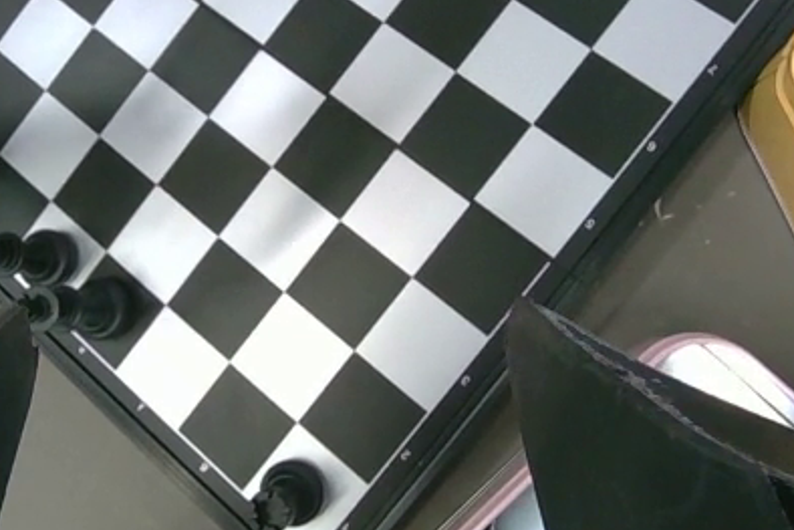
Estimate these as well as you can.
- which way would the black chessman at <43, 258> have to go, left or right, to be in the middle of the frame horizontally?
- right
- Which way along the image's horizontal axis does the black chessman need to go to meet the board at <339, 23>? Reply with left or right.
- right
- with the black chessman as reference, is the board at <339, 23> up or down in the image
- up
